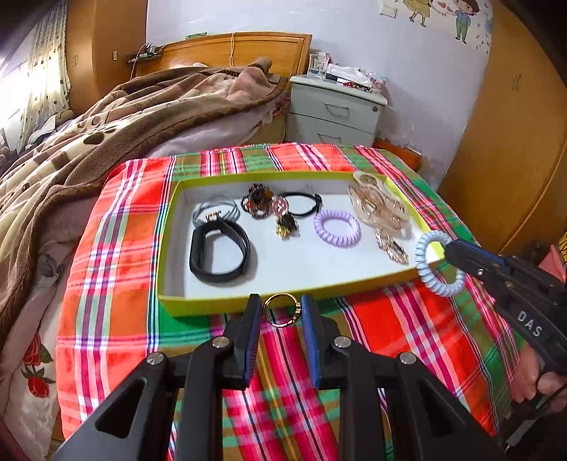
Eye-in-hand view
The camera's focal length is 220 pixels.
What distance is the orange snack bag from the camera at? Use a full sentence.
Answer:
The camera can't see the orange snack bag from here.
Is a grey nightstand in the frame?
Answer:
Yes.
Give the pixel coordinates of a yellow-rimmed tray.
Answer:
[198, 305]
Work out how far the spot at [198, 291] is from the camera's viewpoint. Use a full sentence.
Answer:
The distance between the lens and the spot at [198, 291] is 17.2 centimetres.
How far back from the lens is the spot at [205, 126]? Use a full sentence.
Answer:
The z-distance from the camera to the spot at [205, 126] is 47.8 centimetres.
